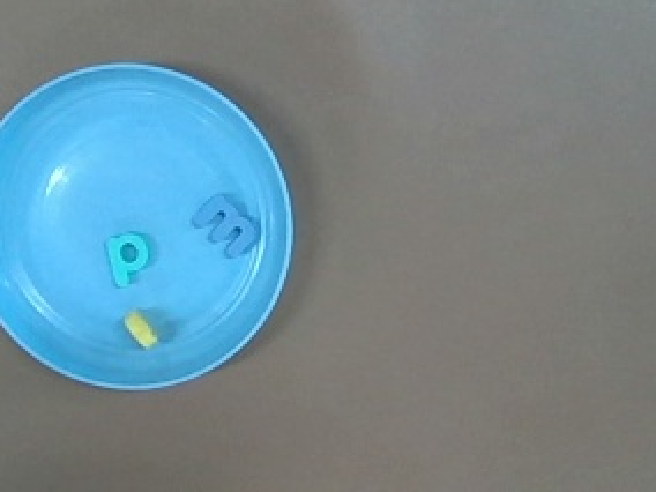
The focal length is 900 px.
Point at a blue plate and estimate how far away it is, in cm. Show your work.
Pixel: (40, 176)
Edges: (130, 63), (130, 389)
Size in the image = 389 - 63 = 326 px
True size ≈ 19.9 cm
Depth = focal length * true size / size in the image = 900 * 19.9 / 326 = 54.9 cm
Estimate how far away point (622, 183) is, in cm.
54.9
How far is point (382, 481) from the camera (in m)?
0.583
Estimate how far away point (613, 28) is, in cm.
53.5
